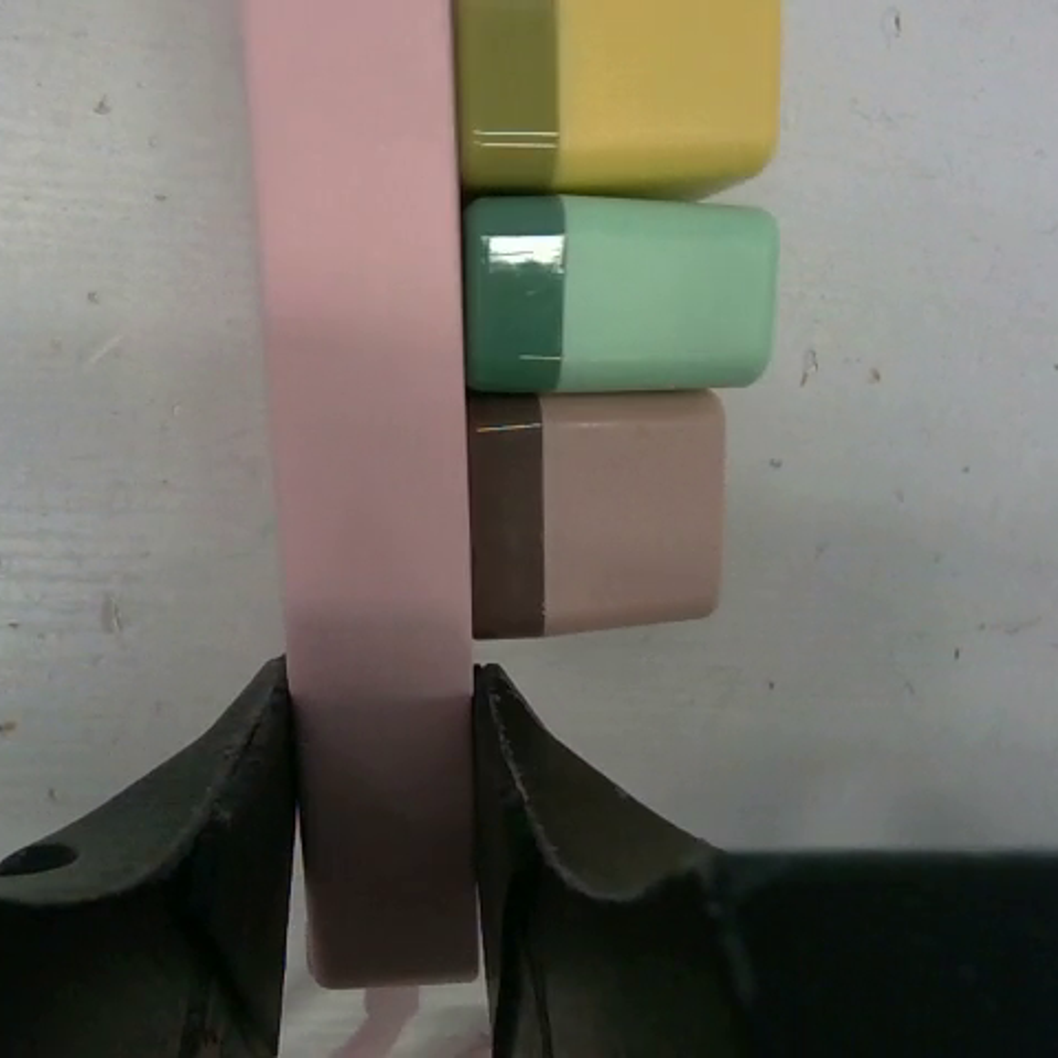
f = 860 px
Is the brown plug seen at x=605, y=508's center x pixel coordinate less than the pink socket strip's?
no
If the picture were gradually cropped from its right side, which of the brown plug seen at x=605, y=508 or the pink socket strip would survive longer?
the pink socket strip
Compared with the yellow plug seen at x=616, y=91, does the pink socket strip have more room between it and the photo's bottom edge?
no
